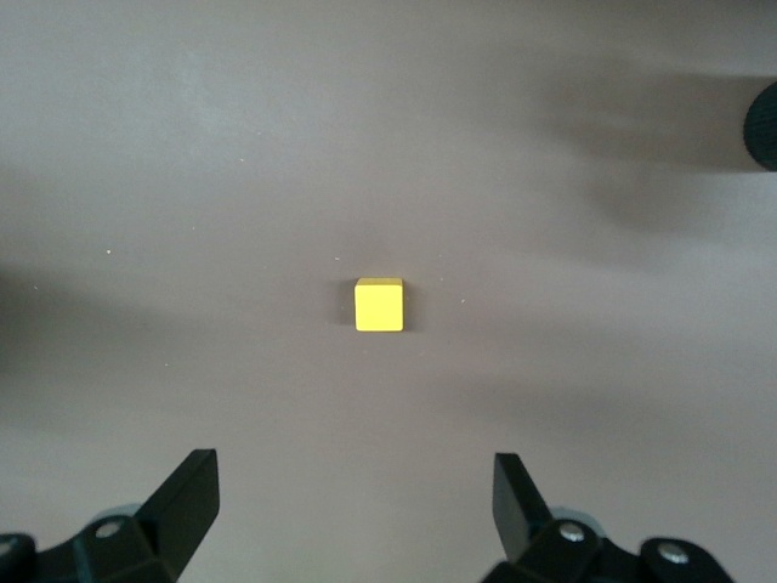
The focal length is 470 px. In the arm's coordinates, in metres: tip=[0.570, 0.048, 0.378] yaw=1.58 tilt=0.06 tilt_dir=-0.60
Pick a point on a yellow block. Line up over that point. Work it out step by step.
Yellow block: at (376, 294)
Where the gripper would land: (389, 297)
Gap right in the picture ≈ -0.013 m
Gap up in the picture ≈ 0.004 m
Picture right, in the arm's axes = (cos(yaw), sin(yaw)) = (cos(1.58), sin(1.58)) = (-0.009, 1.000)
Picture up, in the arm's axes = (-sin(yaw), cos(yaw)) = (-1.000, -0.009)
Move = gap right × picture right + gap up × picture up = -0.013 × (-0.009, 1.000) + 0.004 × (-1.000, -0.009) = (-0.004, -0.013) m
Target = tip + move = (0.570, 0.048) + (-0.004, -0.013) = (0.566, 0.035) m
Length of the move = √((-0.004)² + (-0.013)²) = 0.014 m
Lined up before the move (within 0.02 m)? 0.014 < 0.02, so yes
